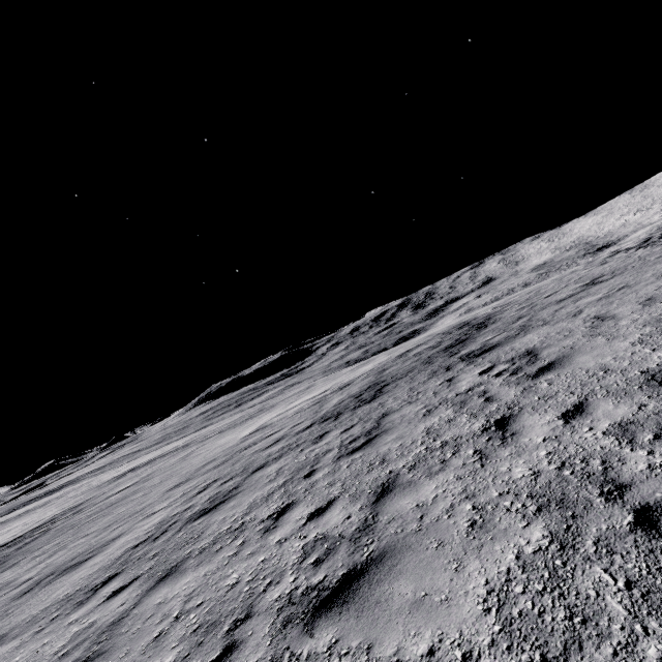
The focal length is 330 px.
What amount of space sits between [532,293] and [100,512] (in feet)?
89.4

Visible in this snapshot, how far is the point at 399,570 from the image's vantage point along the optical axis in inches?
132

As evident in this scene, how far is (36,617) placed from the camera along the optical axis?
21.7 ft

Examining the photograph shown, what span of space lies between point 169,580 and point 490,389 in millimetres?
7019

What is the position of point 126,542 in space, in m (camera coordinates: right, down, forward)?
(-5.39, 5.58, 8.73)

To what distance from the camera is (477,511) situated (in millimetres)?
3680

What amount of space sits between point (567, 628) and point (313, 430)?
30.9 ft

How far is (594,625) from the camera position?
7.08 ft

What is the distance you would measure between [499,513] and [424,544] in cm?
86

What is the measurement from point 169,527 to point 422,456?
6859mm

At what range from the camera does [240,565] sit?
4.89 m

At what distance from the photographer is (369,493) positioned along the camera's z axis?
519cm

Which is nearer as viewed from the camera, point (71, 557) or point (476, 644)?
point (476, 644)

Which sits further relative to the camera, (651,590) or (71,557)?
(71,557)

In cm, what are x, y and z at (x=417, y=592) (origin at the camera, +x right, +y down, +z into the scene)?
(79, 238, 302)

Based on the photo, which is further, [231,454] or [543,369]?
[231,454]

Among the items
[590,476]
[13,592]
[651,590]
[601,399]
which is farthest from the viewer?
[13,592]

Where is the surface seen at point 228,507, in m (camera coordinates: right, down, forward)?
(-2.39, 4.10, 7.70)

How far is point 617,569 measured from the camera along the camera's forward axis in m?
2.42

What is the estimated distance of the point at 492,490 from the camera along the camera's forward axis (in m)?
3.90

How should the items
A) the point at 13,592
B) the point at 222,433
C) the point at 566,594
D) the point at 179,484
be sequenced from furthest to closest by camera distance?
the point at 222,433 → the point at 179,484 → the point at 13,592 → the point at 566,594

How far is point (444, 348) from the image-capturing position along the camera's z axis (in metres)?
15.6

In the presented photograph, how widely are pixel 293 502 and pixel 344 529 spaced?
1.98m
